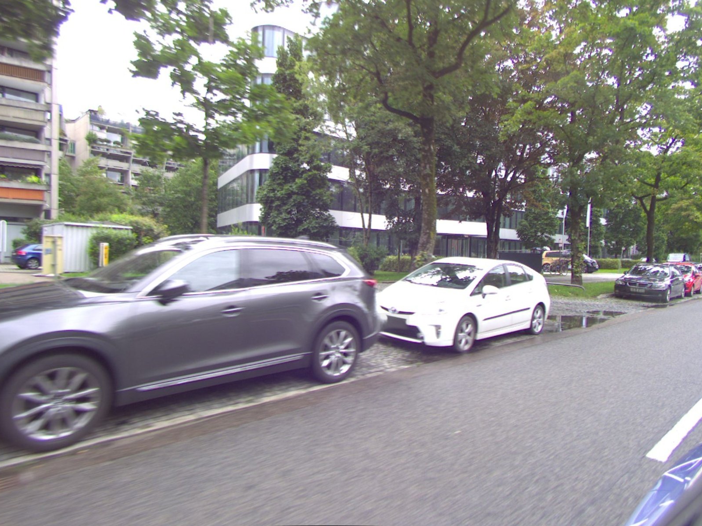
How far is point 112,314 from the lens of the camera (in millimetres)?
3570

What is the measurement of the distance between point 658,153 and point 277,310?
84.4ft

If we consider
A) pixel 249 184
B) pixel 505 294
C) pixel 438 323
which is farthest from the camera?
pixel 249 184

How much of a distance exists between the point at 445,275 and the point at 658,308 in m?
9.17

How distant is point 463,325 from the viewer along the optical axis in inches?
285

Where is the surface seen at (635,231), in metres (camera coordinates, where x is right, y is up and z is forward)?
(41.73, 4.46, 66.23)

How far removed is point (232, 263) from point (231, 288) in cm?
40

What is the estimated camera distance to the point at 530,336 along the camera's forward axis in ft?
28.5

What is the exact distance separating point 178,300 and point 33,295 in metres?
1.14

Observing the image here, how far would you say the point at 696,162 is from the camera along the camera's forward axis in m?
22.1

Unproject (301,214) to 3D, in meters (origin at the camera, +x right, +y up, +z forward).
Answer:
(-2.77, 2.58, 23.95)

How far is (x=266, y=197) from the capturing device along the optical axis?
79.8 ft

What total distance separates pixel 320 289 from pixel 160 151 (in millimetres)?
4648

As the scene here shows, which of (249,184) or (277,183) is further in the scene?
(249,184)

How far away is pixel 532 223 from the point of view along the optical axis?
45.8m

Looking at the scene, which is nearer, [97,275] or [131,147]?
[97,275]

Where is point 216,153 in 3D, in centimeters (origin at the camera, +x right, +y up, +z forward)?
(-221, 172, 697)

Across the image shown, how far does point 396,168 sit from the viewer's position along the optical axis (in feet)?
56.4

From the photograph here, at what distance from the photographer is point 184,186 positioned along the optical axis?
140 feet

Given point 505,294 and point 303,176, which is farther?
point 303,176

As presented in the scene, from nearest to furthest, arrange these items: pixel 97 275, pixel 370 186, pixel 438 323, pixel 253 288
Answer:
pixel 253 288 < pixel 97 275 < pixel 438 323 < pixel 370 186

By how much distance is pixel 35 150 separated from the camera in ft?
97.6

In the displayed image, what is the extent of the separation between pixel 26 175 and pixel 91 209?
339 inches
